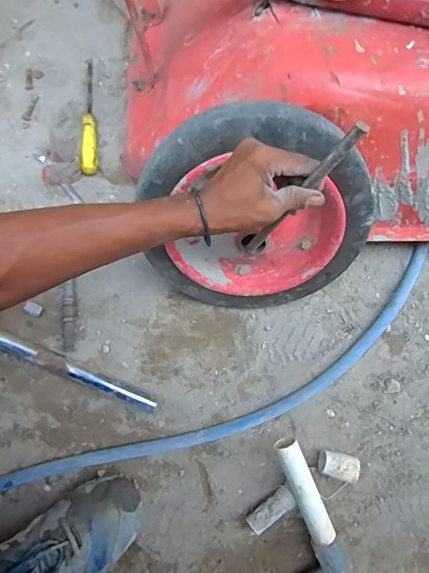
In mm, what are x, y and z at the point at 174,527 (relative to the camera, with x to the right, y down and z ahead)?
(-56, 336, 551)

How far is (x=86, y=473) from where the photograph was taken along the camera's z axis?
1.837 ft

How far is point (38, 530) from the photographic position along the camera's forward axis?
488 millimetres

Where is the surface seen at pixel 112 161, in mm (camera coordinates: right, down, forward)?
(-177, -216, 685)

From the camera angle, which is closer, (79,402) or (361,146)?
(361,146)

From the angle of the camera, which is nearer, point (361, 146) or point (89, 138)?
point (361, 146)

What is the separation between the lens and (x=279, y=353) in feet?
1.99

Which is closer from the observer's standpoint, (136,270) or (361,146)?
(361,146)

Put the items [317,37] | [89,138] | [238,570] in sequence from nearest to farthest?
[317,37] < [238,570] < [89,138]

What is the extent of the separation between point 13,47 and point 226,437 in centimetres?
75.8

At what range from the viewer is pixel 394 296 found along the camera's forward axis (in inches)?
24.16

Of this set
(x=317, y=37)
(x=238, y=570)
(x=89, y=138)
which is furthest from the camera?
(x=89, y=138)

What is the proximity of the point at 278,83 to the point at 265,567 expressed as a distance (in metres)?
0.63

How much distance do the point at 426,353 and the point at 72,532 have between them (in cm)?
55.9

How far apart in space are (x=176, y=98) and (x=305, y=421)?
49.5 cm

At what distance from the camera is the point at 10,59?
0.70 meters

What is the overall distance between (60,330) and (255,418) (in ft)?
1.06

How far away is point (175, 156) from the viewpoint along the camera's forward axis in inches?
16.93

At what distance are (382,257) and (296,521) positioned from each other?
0.42m

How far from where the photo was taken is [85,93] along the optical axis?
69.1cm

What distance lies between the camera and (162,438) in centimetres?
57.6

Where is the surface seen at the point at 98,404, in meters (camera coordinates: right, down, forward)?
(-0.171, 0.175, 0.587)

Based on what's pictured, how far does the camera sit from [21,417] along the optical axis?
57.7 cm
